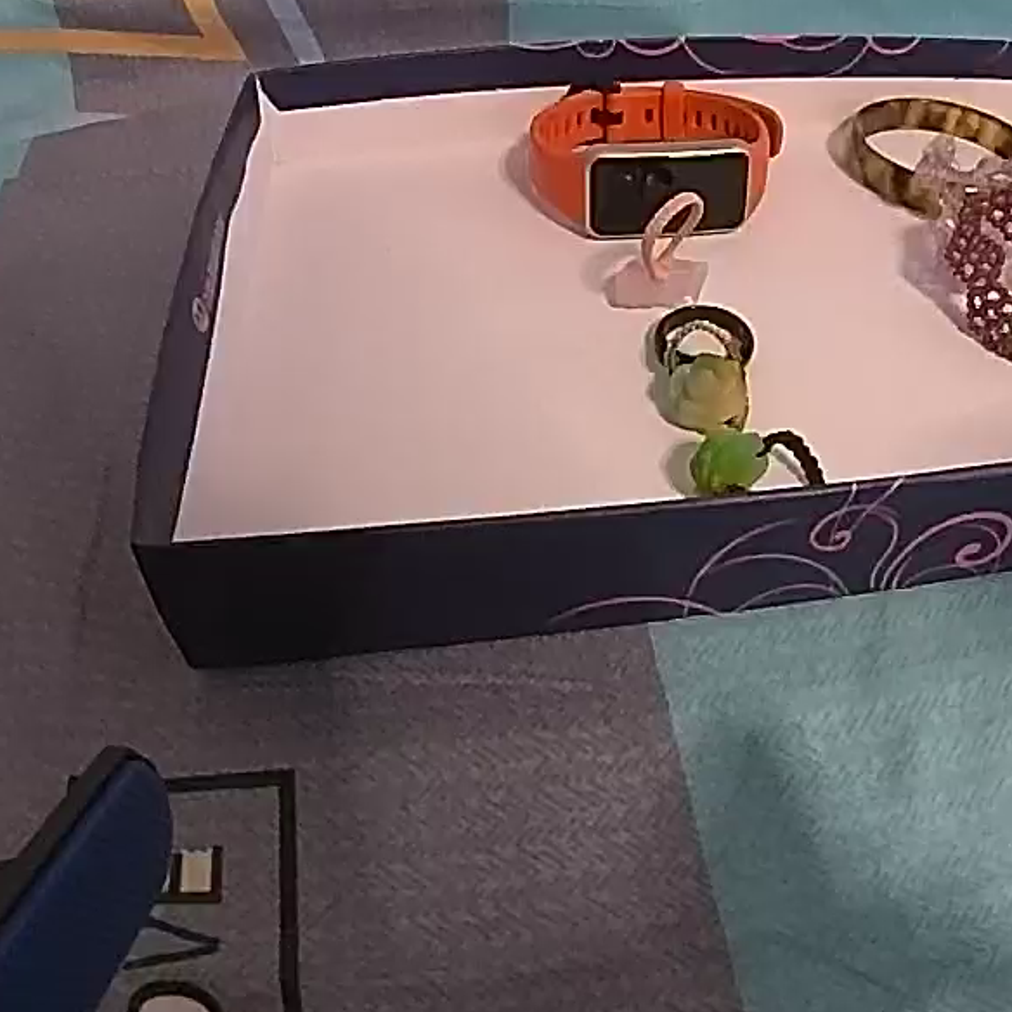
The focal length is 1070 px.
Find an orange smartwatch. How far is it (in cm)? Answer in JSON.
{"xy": [600, 189], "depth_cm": 26.2}
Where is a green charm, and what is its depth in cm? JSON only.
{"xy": [725, 463], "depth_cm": 20.0}
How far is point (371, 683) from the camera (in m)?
0.177
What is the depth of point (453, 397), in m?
0.227
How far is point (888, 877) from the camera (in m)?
0.152
